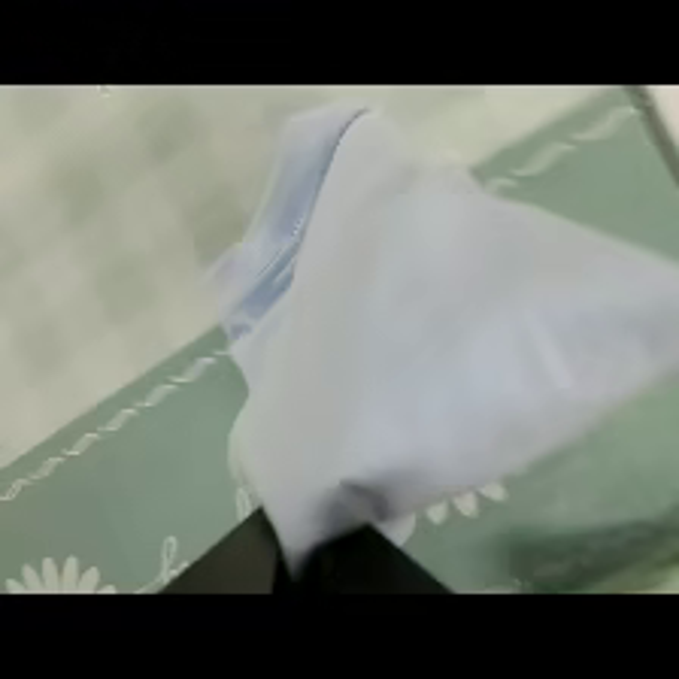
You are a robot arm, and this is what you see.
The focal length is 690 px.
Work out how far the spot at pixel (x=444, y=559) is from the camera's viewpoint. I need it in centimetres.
Looks like 44.0 centimetres.
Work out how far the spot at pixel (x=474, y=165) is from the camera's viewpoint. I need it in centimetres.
Looks like 41.7 centimetres.
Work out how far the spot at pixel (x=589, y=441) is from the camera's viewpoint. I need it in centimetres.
Looks like 41.4 centimetres.
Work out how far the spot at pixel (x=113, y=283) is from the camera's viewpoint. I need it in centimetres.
Looks like 49.4 centimetres.
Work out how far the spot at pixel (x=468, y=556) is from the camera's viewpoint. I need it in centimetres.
Looks like 43.6 centimetres.
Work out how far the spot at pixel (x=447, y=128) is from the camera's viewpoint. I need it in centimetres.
Looks like 42.0 centimetres.
